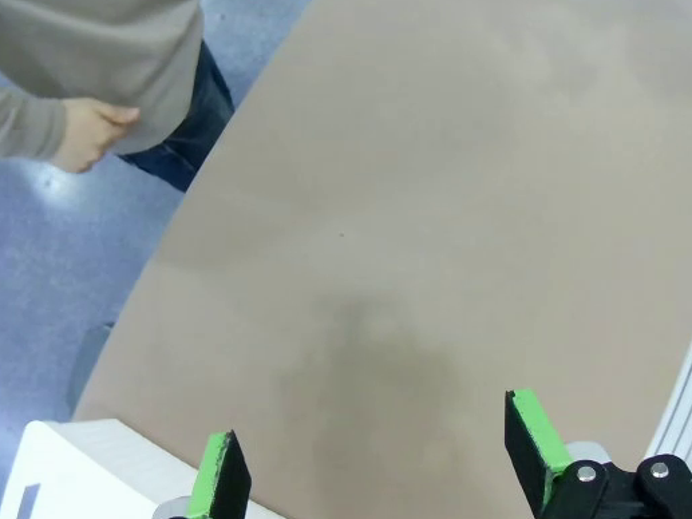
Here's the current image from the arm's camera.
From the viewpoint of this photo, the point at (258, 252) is 51.2 cm away.
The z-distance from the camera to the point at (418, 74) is 53.7 cm.
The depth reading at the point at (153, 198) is 154.9 cm.
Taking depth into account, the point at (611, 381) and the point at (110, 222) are 157.1 cm apart.
